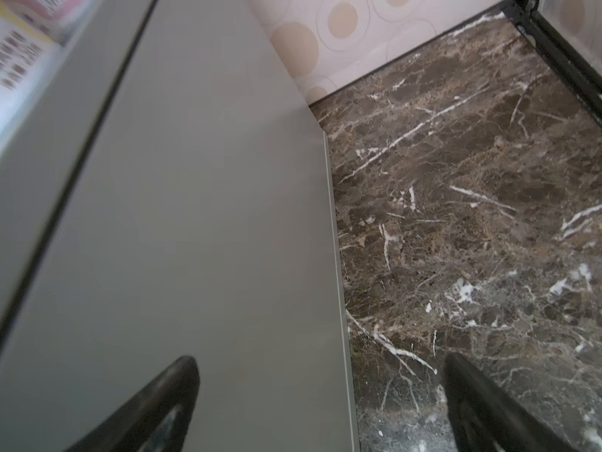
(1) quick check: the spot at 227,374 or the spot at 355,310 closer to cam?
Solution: Should be the spot at 227,374.
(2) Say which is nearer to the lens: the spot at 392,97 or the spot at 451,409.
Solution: It's the spot at 451,409.
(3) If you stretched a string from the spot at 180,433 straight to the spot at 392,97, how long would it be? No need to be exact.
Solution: Somewhere around 21 inches.
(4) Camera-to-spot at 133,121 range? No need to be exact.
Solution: Close to 6 inches.
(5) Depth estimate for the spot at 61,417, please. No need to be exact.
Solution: Depth: 4 inches.
